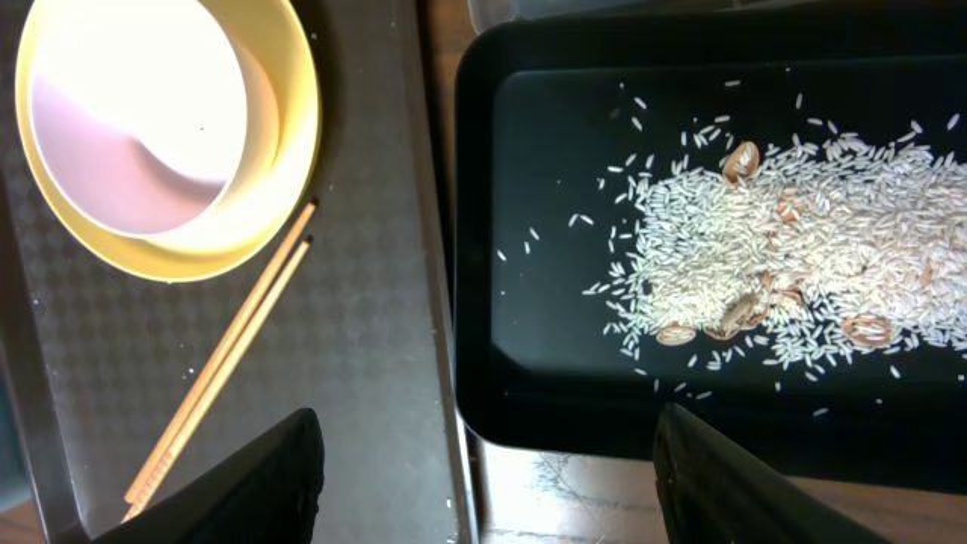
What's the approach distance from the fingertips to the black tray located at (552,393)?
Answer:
0.138 metres
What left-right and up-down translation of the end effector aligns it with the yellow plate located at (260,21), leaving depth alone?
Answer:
0.113 metres left / 0.083 metres up
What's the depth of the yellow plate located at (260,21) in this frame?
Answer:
0.248 metres
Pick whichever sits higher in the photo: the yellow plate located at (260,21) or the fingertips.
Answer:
the yellow plate located at (260,21)
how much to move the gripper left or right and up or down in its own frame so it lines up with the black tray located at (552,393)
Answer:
0.038 metres right / 0.096 metres down
